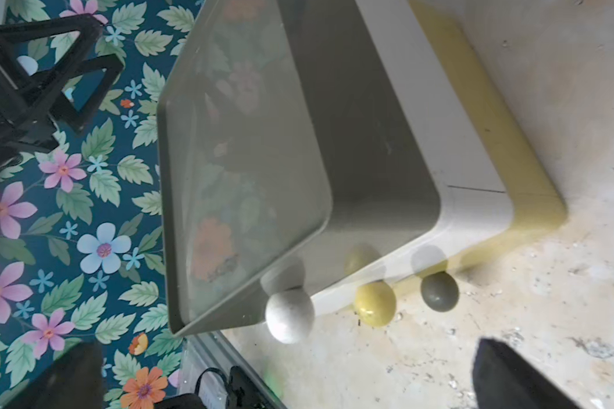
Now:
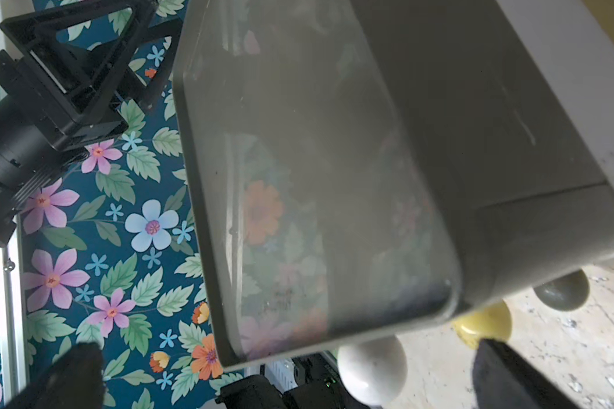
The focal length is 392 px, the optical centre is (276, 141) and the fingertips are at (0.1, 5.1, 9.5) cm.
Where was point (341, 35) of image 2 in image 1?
[285, 81]
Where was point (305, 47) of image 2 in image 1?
[262, 91]
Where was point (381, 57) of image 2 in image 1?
[306, 92]
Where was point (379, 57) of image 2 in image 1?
[306, 92]
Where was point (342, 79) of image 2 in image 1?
[283, 114]
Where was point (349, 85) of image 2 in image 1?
[287, 116]
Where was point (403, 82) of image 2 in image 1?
[316, 109]
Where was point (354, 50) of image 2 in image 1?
[292, 92]
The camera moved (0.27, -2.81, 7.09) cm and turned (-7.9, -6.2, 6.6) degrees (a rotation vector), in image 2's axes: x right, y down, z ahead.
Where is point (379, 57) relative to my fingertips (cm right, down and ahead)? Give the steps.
Same point in image 1: (306, 92)
Lens distortion: small
Without the rotation = (306, 92) rotated by (7.9, 6.2, -6.6) degrees = (341, 29)
Shift in x = 341 - 379 = -38 px
Pixels from centre = 341 - 276 = 65 px
Depth = (focal length * move right - pixels from centre * move ahead) / shift = (392 * 0.27 - 65 * 7.09) / (-38) = (105.84 - 460.85) / (-38) = -355.01 / (-38) = 9.3 cm
Right of the camera = (x - centre x) * depth / focal length = (379 - 276) * 9.3 / 392 = 2.4 cm
Down from the camera = (y - centre y) * depth / focal length = (57 - 141) * 9.3 / 392 = -2.0 cm
Offset = (right, down, depth) - fingertips = (2.4, -2.0, 9.3) - (0.1, 5.1, 9.5) = (2.3, -7.1, -0.2) cm
Is that point where the fingertips would close? no
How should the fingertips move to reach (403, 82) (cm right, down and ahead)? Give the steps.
Same point in image 1: (316, 109)
Lens distortion: small
Without the rotation = (316, 109) rotated by (7.9, 6.2, -6.6) degrees = (354, 46)
Shift in x = 354 - 403 = -49 px
Pixels from centre = 354 - 276 = 78 px
Depth = (focal length * move right - pixels from centre * move ahead) / shift = (392 * 0.27 - 78 * 7.09) / (-49) = (105.84 - 553.02) / (-49) = -447.18 / (-49) = 9.1 cm
Right of the camera = (x - centre x) * depth / focal length = (403 - 276) * 9.1 / 392 = 2.9 cm
Down from the camera = (y - centre y) * depth / focal length = (82 - 141) * 9.1 / 392 = -1.4 cm
Offset = (right, down, depth) - fingertips = (2.9, -1.4, 9.1) - (0.1, 5.1, 9.5) = (2.8, -6.5, -0.4) cm
Is that point where the fingertips would close? no
